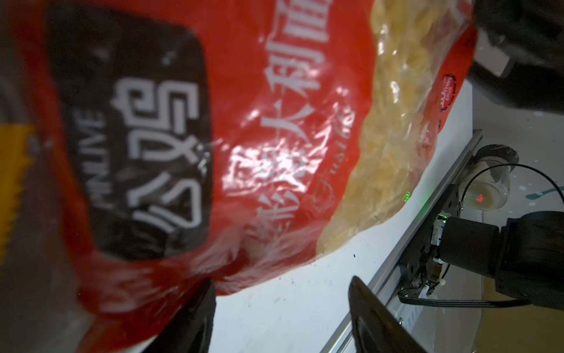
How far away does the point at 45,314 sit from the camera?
7.0 cm

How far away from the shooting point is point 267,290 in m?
0.133

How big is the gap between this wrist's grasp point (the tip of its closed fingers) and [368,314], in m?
0.040

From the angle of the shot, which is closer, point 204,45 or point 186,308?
point 204,45

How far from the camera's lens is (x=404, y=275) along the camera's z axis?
0.248 m

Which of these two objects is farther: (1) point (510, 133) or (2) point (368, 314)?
(1) point (510, 133)

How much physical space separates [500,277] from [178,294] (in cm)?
32.6

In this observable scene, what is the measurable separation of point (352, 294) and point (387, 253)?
175 millimetres

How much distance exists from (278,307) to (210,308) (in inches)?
2.67

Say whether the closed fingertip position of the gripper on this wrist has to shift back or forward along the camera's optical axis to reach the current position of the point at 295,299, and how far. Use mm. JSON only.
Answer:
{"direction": "forward", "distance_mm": 54}

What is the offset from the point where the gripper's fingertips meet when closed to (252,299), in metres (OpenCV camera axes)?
(-0.017, 0.025, 0.032)

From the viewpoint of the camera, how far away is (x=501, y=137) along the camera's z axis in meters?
0.433

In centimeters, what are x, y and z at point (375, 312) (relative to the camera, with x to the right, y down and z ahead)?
(3.4, 4.6, 7.0)

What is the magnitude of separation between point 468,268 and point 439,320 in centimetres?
17.3

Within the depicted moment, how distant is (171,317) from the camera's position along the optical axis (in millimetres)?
82

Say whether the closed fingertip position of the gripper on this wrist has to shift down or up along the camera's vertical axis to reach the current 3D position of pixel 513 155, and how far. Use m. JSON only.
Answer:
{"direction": "up", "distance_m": 0.080}

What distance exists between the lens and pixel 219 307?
11.4cm

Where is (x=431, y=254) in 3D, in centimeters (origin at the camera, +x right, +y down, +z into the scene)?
(21.0, 10.7, 27.7)

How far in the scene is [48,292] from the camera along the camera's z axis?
0.069 metres

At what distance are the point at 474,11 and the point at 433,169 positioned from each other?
0.271 metres

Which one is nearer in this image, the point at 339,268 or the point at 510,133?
the point at 339,268

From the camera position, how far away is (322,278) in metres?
0.166

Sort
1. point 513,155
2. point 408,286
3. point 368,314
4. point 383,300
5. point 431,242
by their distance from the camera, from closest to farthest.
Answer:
point 368,314 < point 383,300 < point 408,286 < point 431,242 < point 513,155

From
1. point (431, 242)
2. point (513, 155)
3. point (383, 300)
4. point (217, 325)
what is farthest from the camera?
point (513, 155)

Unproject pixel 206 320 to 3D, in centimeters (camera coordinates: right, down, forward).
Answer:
(-3.1, 5.9, 8.4)

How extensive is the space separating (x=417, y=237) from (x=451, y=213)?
4.66 inches

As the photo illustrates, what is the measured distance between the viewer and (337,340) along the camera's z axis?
18.3 cm
